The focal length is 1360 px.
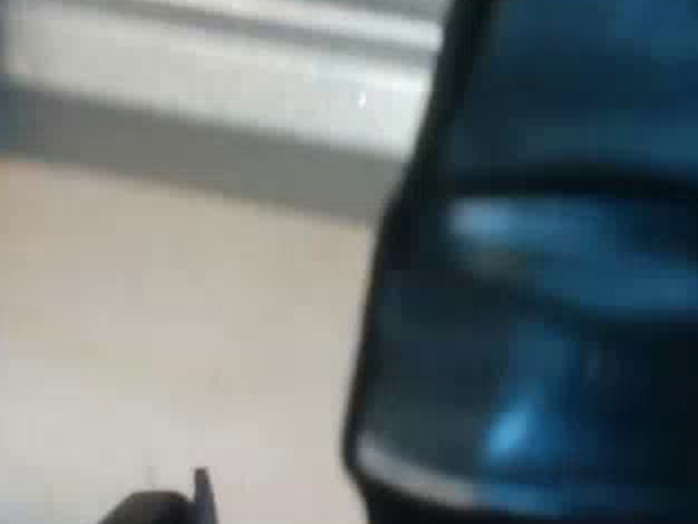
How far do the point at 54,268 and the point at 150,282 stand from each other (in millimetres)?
19

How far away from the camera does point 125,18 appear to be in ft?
0.67

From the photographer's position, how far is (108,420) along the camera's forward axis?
0.821ft

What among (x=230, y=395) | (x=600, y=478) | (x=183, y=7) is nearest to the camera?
(x=600, y=478)

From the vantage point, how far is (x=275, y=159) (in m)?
0.20

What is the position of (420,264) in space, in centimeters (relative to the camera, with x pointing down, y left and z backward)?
(0.0, -0.5, -9.7)

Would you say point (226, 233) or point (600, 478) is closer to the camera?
point (600, 478)

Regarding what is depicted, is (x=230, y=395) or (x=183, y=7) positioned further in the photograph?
(x=230, y=395)

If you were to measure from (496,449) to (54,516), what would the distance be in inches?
6.80

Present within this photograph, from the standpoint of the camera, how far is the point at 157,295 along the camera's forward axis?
0.832 feet

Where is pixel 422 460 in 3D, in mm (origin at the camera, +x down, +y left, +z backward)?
(13, -5, -92)

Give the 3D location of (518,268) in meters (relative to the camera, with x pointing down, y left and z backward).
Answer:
(0.000, -0.011, -0.091)

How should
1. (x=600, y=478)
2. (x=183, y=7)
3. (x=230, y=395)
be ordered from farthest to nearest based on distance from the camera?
(x=230, y=395) > (x=183, y=7) > (x=600, y=478)

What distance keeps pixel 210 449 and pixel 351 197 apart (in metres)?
0.06

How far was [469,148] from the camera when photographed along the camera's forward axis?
96 millimetres

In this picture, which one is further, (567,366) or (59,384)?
(59,384)

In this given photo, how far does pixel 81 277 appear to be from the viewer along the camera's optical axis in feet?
0.85

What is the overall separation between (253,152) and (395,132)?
0.02m

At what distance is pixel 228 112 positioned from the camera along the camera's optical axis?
201 mm

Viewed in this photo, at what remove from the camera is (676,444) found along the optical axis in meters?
0.09

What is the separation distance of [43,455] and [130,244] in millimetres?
41

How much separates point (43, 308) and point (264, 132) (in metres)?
0.08

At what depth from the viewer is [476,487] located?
0.296 feet
